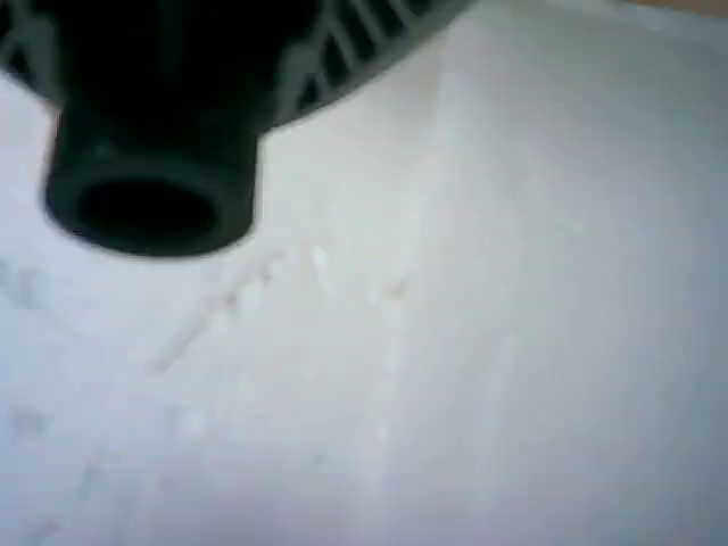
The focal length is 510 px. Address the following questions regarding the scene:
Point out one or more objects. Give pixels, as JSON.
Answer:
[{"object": "black sleeve", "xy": [149, 170]}]

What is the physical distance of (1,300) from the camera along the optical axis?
21.8cm

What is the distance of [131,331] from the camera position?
0.732 feet

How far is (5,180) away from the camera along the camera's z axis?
198 millimetres

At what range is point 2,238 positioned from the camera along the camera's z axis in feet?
0.679
